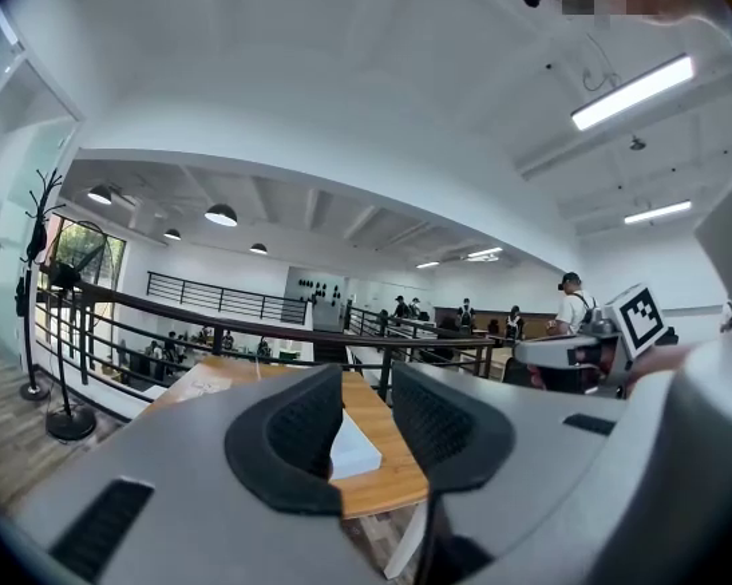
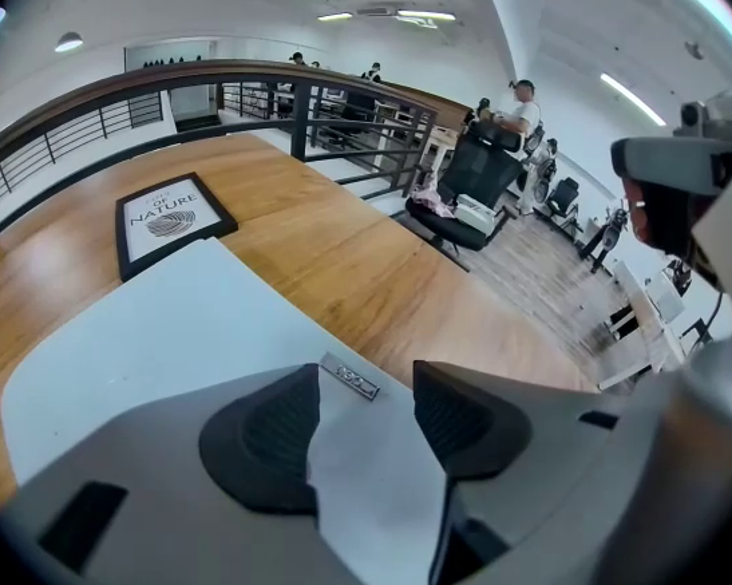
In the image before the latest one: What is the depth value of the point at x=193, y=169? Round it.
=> approx. 308 centimeters
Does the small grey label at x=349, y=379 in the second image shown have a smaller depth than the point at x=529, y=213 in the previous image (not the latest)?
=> yes
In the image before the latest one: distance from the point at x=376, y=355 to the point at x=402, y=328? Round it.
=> approx. 86 centimeters
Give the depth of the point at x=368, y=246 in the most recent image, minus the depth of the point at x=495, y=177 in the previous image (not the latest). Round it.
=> -188 centimeters
